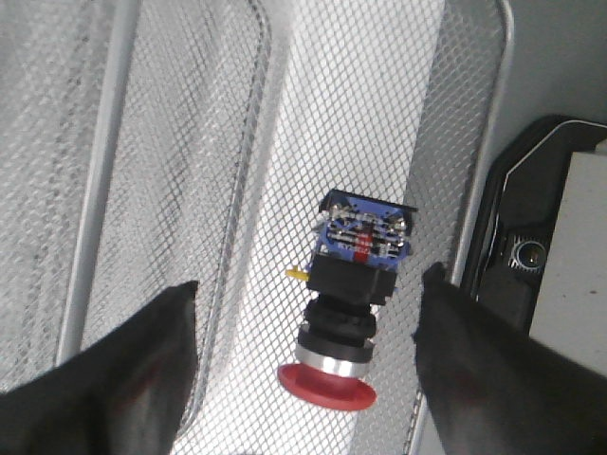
Q1. Does the spot at pixel [446, 272] or the spot at pixel [242, 111] sit farther from the camera? Use a full sentence.
A1. Comparing the spot at pixel [446, 272] with the spot at pixel [242, 111], the object at greater depth is the spot at pixel [242, 111].

Q2. Tell me the distance between the spot at pixel [446, 272] and the spot at pixel [271, 297]. I need it in centimeters. Use a full sentence.
A2. The actual distance between the spot at pixel [446, 272] and the spot at pixel [271, 297] is close to 11.9 cm.

Q3. How far away from the viewer does the spot at pixel [336, 318] sit (centimeters)? Use a full sentence.
A3. The spot at pixel [336, 318] sits 18.1 cm from the camera.

Q4. Judging from the image, how far is the spot at pixel [219, 188] from the spot at pixel [276, 46] (centimeters)? Use a full sentence.
A4. A string stretched from the spot at pixel [219, 188] to the spot at pixel [276, 46] would measure 9.5 cm.

Q5. the spot at pixel [219, 188] further than 60 cm from cam
A5. No

Q6. What depth would a depth sensor at the camera report for the spot at pixel [276, 46] (centimeters)? Use a full sentence.
A6. From the viewpoint of this photo, the spot at pixel [276, 46] is 28.8 cm away.

Q7. Checking: how far is the spot at pixel [242, 111] from the spot at pixel [270, 201] (centimeters)? Use a full sentence.
A7. The distance separating the spot at pixel [242, 111] and the spot at pixel [270, 201] is roughly 5.9 cm.

Q8. How far away does the spot at pixel [270, 201] sit from the point where this was shot (centimeters)? Use a full sentence.
A8. The depth of the spot at pixel [270, 201] is 29.5 cm.

